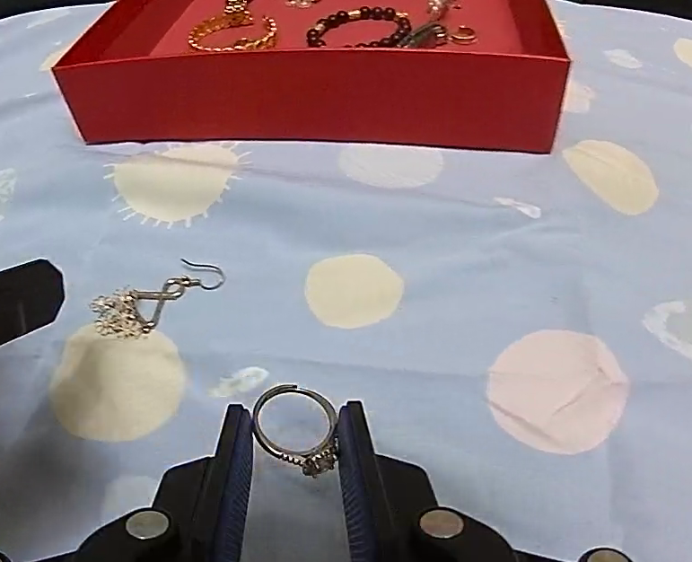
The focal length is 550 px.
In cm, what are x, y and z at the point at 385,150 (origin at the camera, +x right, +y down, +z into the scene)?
(1.8, -5.8, 24.2)

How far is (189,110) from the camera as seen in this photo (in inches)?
9.58

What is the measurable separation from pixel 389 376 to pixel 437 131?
0.12 meters

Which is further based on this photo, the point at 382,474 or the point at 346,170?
the point at 346,170

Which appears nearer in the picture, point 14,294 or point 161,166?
point 14,294

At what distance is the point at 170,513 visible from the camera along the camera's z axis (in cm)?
7.9

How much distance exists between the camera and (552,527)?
0.458 ft

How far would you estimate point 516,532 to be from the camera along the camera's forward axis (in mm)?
140

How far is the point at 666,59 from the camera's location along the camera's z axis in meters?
0.29

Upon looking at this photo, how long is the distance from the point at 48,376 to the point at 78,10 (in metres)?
0.37

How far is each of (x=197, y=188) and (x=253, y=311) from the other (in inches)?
2.77

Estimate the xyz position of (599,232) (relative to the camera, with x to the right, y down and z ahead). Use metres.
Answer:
(0.102, -0.019, 0.205)

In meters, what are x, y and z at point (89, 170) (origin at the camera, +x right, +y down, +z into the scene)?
(-0.124, -0.054, 0.244)

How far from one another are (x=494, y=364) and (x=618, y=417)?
45 mm

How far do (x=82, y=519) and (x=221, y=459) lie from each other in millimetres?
88

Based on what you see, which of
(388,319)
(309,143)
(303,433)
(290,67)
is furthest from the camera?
(309,143)

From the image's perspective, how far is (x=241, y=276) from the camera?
20.3cm

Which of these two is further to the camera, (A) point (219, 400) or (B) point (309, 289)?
(B) point (309, 289)

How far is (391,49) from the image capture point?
0.21m

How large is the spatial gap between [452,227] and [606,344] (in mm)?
74

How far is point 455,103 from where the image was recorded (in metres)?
0.22

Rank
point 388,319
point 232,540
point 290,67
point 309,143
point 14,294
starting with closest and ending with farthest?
point 232,540, point 14,294, point 388,319, point 290,67, point 309,143

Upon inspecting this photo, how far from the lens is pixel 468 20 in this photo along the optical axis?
0.32 meters
